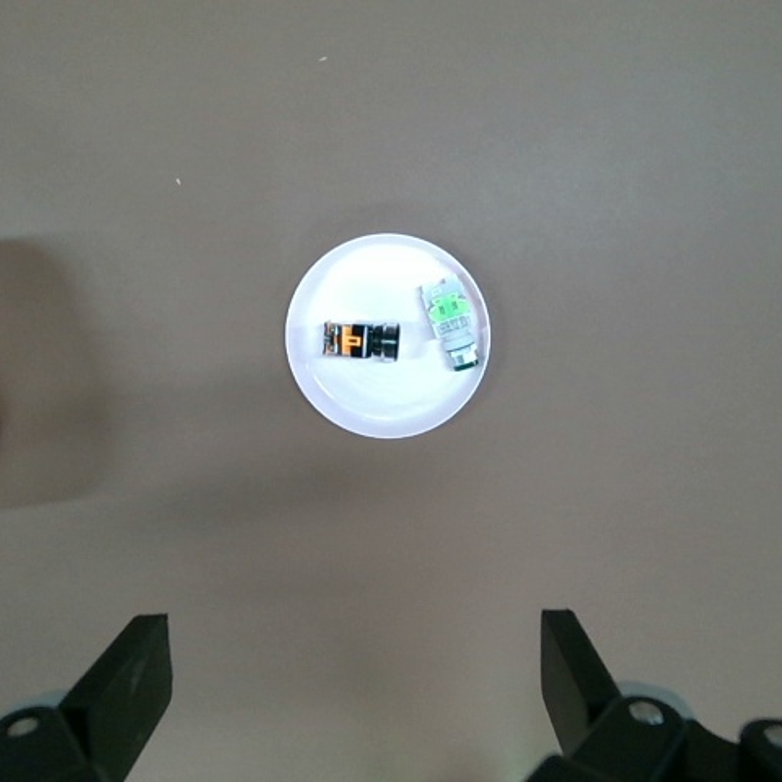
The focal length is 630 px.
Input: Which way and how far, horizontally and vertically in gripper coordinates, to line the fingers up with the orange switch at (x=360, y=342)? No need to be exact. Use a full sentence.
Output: To center the orange switch at (x=360, y=342) on the tool axis, the gripper moves 2 centimetres left and 6 centimetres up.
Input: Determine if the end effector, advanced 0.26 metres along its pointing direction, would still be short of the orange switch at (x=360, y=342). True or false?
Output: true
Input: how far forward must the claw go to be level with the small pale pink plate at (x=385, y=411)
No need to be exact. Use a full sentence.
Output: Depth-wise, along the approach, the small pale pink plate at (x=385, y=411) lies in front of the fingers by 43 centimetres.
